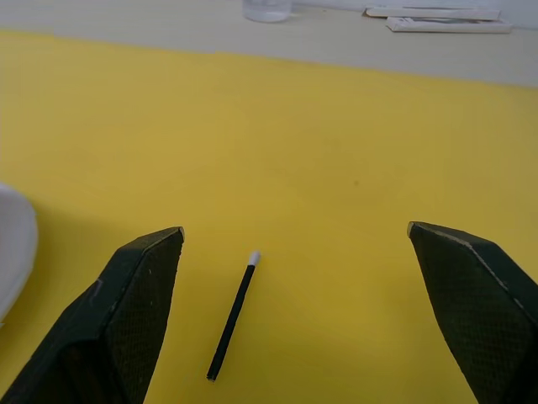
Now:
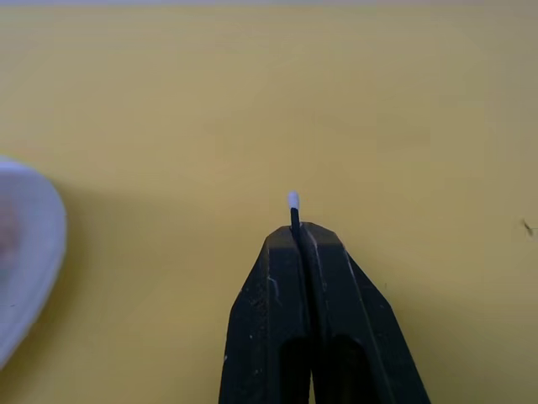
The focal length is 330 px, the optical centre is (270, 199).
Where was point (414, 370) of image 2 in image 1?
on the gripper
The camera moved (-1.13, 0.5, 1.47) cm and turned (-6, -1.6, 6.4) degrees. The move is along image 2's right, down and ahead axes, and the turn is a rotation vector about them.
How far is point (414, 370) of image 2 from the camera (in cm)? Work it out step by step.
Same point in image 1: it moves with the camera, so can't triangulate
Depth by eye ≈ 5.7 cm
